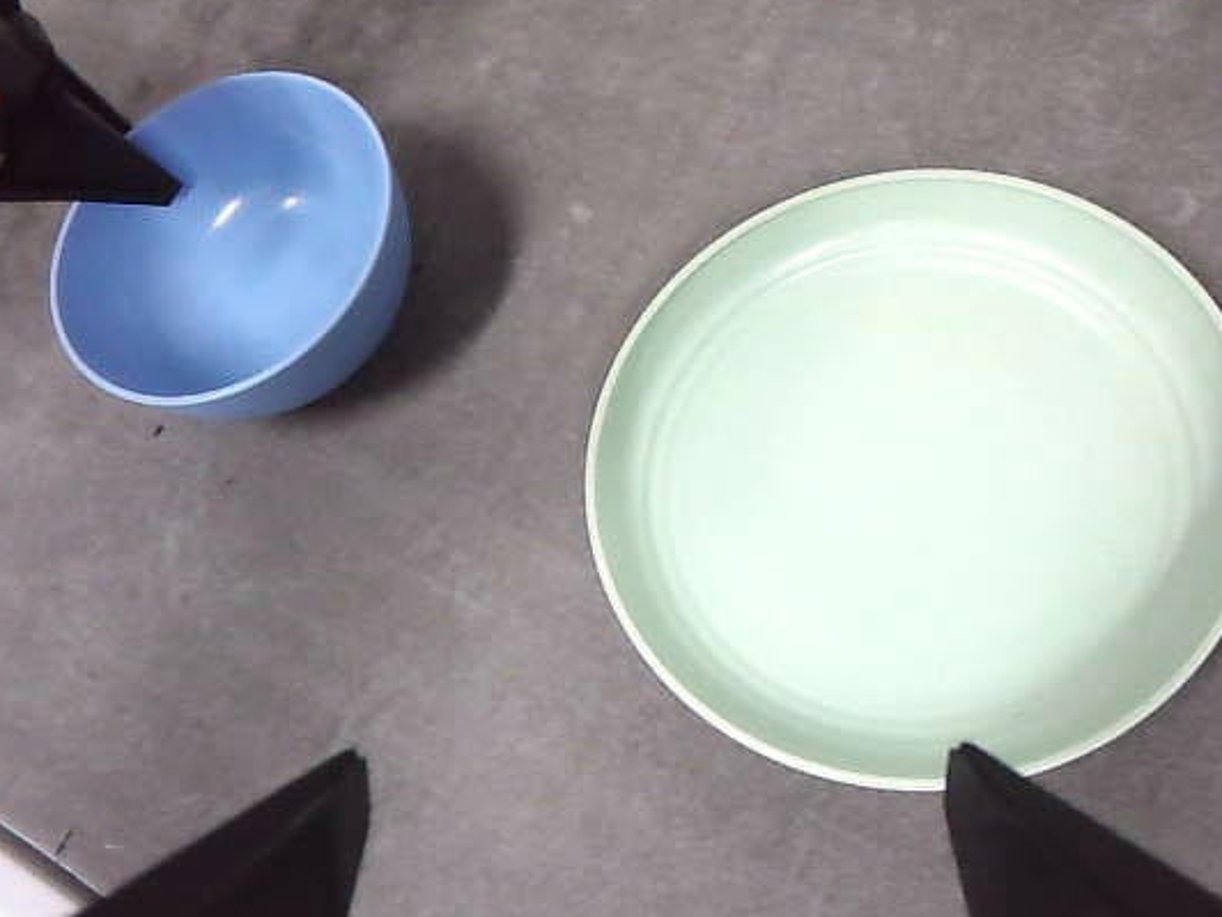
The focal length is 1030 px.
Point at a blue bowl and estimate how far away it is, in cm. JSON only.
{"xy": [233, 299], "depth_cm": 41.6}
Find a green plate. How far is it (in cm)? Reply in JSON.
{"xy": [931, 449], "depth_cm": 33.6}
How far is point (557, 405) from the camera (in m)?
0.379
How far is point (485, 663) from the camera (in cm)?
35.3
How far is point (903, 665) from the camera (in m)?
0.317
